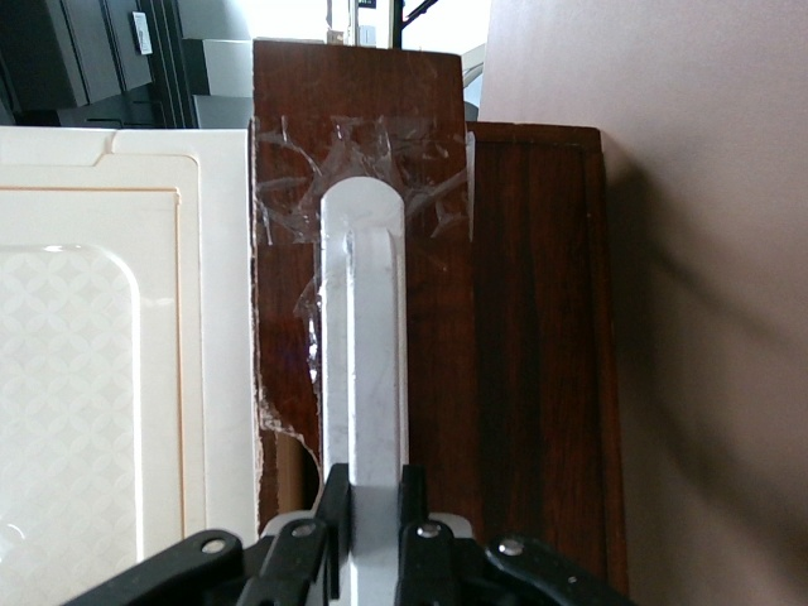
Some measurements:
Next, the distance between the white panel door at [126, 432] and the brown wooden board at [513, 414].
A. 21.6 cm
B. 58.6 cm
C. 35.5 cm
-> A.
